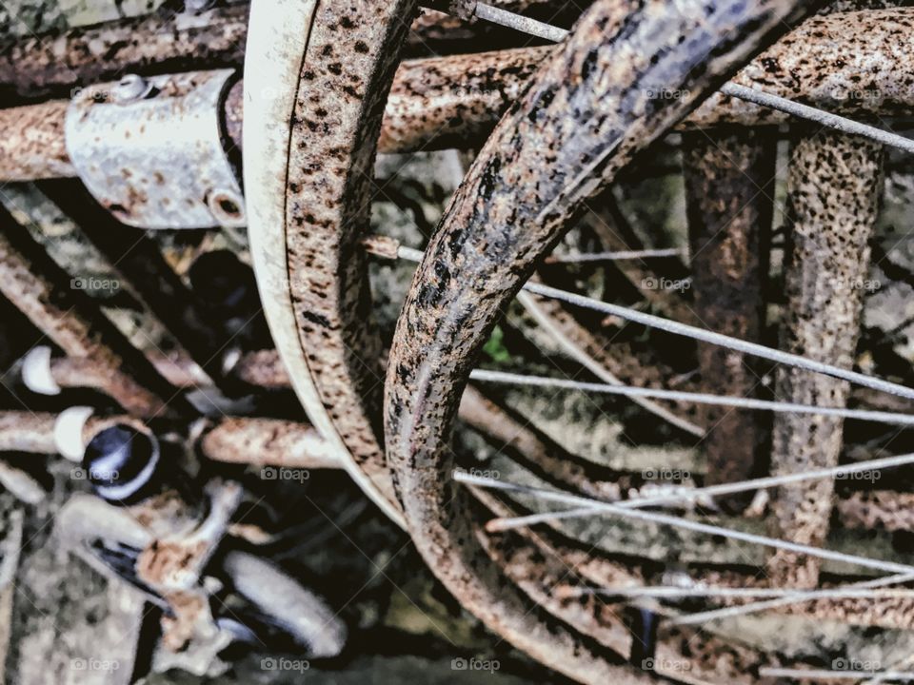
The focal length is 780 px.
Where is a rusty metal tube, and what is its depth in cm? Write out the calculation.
Location: (821, 322)
Opposite edges: (794, 585), (836, 132)
Size in the image = √((836 - 794)² + (585 - 132)²) = 455 px
Physical size ≈ 12.1 cm
Distance = focal length · physical size / size in the image = 780 · 12.1 / 455 = 20.7 cm
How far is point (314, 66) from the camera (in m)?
0.143
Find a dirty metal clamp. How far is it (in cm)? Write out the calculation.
Location: (158, 149)
Opposite edges: (74, 94), (246, 216)
Size in the image = √((246 - 74)² + (216 - 94)²) = 211 px
Physical size ≈ 5.3 cm
Distance = focal length · physical size / size in the image = 780 · 5.3 / 211 = 19.6 cm
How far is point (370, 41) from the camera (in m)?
0.139
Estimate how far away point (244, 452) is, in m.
0.302
